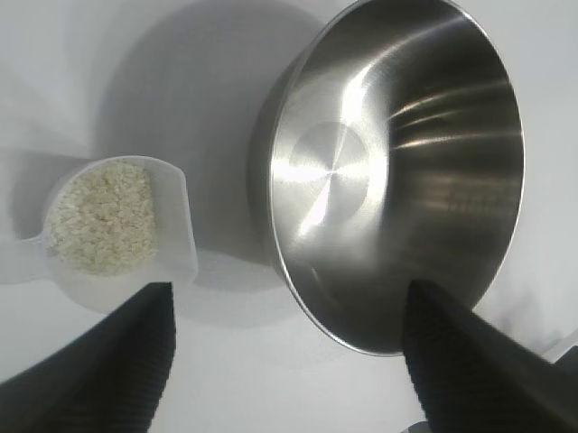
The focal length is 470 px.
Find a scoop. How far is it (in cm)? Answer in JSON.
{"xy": [27, 261], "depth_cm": 25.0}
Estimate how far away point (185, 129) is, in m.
0.281
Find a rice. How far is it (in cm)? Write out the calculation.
Pixel: (103, 234)
Opposite edges: (97, 167), (105, 275)
Size in pixels = sqrt((105 - 97)^2 + (275 - 167)^2) = 108 px
True size ≈ 5.5 cm
Distance = focal length * true size / size in pixels = 470 * 5.5 / 108 = 23.9 cm
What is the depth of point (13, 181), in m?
0.239
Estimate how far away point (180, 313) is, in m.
0.299
